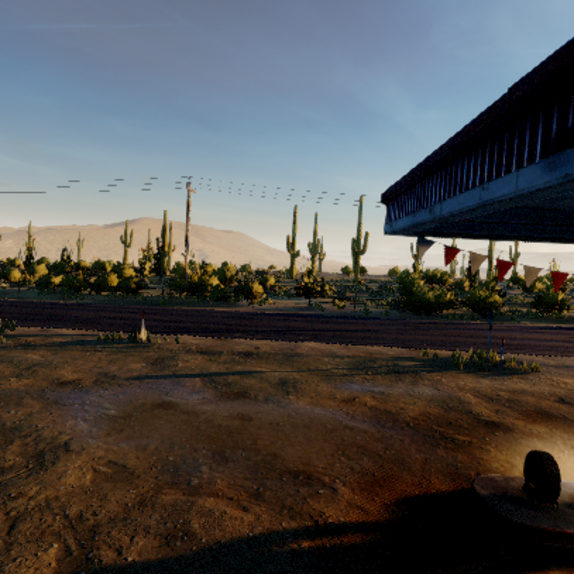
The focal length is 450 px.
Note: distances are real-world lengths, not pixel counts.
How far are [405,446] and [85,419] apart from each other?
250 inches

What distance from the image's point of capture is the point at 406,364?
14807 mm

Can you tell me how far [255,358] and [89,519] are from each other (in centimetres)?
901

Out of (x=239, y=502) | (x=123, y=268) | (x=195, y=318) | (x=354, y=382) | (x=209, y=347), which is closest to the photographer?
(x=239, y=502)

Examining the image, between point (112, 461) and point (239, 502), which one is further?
point (112, 461)

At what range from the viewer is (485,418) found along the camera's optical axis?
10.3 metres

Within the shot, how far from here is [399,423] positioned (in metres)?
9.80

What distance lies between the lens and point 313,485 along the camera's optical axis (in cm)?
698

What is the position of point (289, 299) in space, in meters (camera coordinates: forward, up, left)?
(34.22, -0.99, -0.13)

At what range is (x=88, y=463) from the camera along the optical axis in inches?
281

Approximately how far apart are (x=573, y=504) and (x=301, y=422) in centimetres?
475

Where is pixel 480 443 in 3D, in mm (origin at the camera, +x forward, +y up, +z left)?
(8989, -3043, -3718)

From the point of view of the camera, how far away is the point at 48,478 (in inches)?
259

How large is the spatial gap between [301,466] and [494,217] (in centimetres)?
488

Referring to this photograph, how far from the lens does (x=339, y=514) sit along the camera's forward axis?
6.26m

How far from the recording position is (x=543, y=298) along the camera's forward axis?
99.6ft

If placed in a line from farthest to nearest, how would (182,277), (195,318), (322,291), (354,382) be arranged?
(322,291) → (182,277) → (195,318) → (354,382)

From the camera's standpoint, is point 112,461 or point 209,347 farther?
point 209,347

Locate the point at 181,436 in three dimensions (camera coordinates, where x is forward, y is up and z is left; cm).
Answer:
(844, -283, 202)

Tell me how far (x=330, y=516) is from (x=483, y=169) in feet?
15.6

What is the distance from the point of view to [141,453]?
7645mm

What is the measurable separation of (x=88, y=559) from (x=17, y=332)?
47.9 feet

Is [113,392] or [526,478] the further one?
[113,392]
